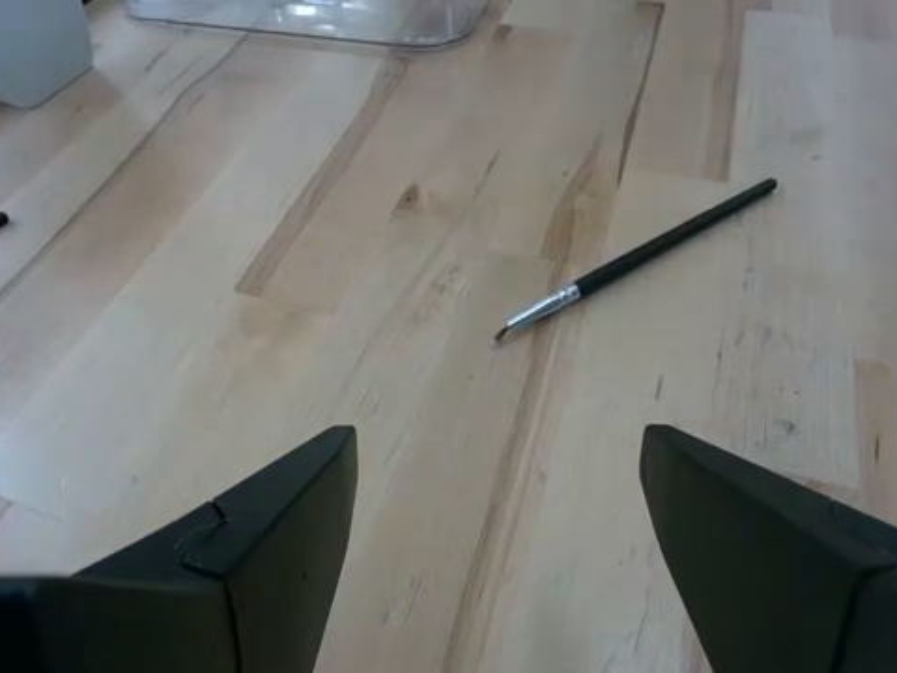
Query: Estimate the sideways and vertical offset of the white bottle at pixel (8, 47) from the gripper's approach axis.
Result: left: 8.9 inches and up: 3.6 inches
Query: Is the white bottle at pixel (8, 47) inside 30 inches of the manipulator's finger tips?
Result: yes
